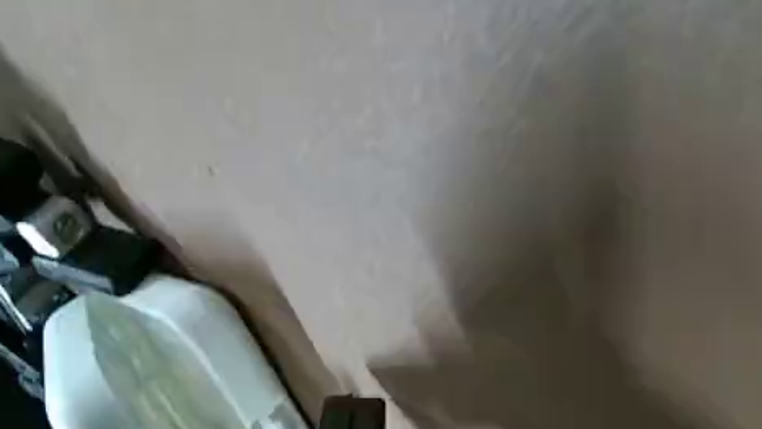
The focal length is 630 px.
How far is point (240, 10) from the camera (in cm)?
10.4
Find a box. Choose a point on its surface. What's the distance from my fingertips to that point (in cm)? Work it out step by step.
Where the fingertips would meet: at (359, 426), depth ~ 15.6 cm
Box: at (155, 389), depth ~ 20.3 cm
Forward = object depth - fingertip depth = 20.3 - 15.6 = 4.7 cm
Right of the fingertips ~ -6.8 cm
Down from the fingertips ~ 0.5 cm
Straight-line distance = sqrt(forward**2 + right**2 + down**2) = sqrt(4.7**2 + (-6.8)**2 + 0.5**2) = 8.3 cm
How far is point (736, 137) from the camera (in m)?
0.064
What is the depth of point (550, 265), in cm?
9.2
